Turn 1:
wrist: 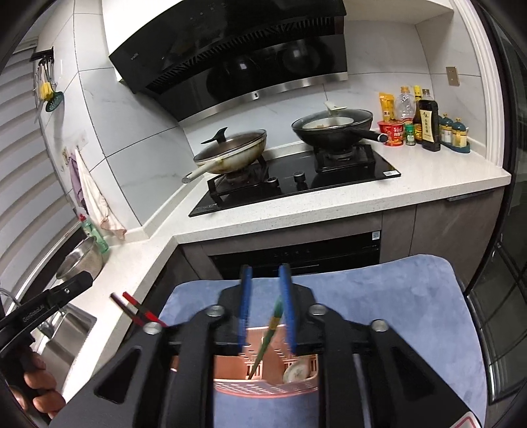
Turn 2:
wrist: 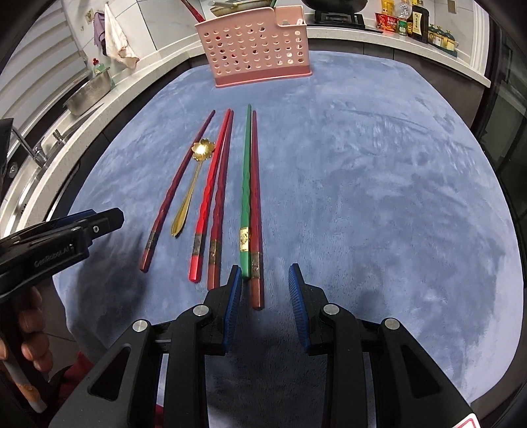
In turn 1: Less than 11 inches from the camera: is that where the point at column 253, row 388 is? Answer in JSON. {"result": true}
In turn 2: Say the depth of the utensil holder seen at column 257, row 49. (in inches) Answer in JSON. {"result_in": 10.0}
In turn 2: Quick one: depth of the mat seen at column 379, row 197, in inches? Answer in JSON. {"result_in": 6.0}
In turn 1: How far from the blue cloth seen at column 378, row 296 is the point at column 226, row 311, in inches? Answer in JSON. {"result_in": 13.7}
